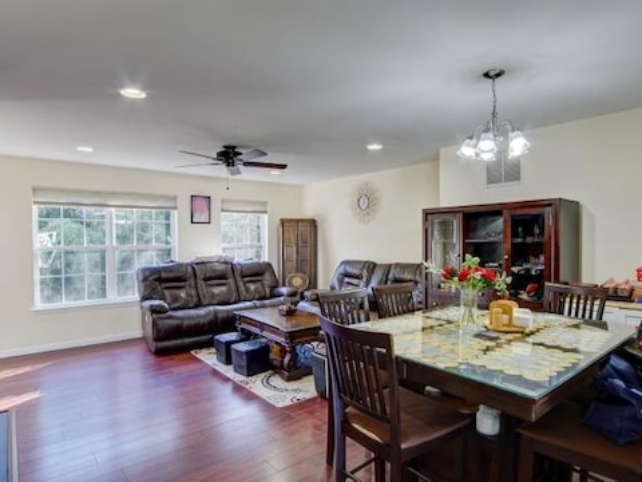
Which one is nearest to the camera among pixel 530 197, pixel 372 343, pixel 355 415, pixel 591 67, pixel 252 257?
pixel 372 343

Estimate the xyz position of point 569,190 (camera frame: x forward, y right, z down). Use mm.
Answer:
(3593, 2204, -445)

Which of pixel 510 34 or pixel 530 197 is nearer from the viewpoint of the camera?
pixel 510 34

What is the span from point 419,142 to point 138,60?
285cm

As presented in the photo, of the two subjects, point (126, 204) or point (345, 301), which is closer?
point (345, 301)

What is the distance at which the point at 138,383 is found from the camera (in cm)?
395

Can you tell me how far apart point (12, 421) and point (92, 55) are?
9.11ft

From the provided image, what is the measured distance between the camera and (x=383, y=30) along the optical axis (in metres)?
1.96

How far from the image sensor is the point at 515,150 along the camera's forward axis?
2.47 meters

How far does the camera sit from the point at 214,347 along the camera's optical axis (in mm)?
5057

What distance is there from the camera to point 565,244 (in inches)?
132

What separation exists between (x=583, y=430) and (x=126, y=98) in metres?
3.26

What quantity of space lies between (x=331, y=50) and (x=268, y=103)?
0.97 meters

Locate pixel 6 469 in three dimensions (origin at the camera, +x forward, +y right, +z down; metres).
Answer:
(2.49, -1.90, 1.37)

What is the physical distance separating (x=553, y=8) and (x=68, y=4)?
82.2 inches

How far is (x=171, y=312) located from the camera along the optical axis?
5113 millimetres

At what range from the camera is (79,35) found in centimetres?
201

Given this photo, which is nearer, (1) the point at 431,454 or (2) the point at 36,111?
(1) the point at 431,454

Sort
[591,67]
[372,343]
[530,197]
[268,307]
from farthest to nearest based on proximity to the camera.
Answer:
[268,307]
[530,197]
[591,67]
[372,343]

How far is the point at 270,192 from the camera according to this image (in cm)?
729

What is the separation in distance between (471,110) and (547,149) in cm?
108

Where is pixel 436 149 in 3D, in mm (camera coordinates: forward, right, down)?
(4596, 1308, -1034)

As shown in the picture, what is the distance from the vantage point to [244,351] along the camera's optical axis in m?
4.09
